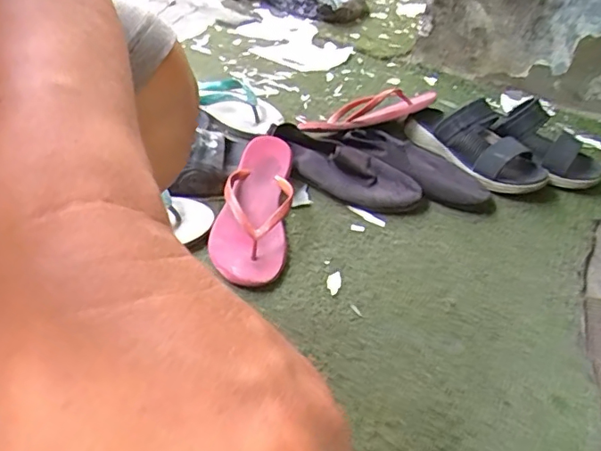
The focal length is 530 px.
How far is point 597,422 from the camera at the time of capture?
0.55 m

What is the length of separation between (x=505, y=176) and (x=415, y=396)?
0.41m

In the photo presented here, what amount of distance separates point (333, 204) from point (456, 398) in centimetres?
32.8

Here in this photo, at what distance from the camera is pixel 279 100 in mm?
1030

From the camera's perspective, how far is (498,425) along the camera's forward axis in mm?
535

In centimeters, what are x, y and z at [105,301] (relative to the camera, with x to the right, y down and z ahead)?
(-4.5, 1.7, 12.2)

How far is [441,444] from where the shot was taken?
51.3cm

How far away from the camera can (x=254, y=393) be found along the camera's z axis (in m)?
0.12

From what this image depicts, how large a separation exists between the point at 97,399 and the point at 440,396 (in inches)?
19.69

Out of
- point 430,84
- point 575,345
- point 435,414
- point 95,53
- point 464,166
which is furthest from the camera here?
point 430,84

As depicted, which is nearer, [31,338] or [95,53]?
[31,338]

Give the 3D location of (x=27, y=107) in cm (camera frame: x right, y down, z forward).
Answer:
(-7.9, -3.4, 15.3)

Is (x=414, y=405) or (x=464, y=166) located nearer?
(x=414, y=405)

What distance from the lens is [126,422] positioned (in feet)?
0.35

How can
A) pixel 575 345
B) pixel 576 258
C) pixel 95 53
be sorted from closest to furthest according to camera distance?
pixel 95 53 < pixel 575 345 < pixel 576 258

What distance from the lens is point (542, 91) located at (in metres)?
1.07

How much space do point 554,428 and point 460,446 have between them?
0.10m

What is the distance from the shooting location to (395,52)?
1259 millimetres

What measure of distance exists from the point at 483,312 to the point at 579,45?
0.62 meters

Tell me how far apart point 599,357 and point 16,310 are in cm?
64.5

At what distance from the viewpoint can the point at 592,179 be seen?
83.5cm

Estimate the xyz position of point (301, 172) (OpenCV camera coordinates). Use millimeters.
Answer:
(2, -78, 784)

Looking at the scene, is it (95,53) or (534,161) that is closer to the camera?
(95,53)
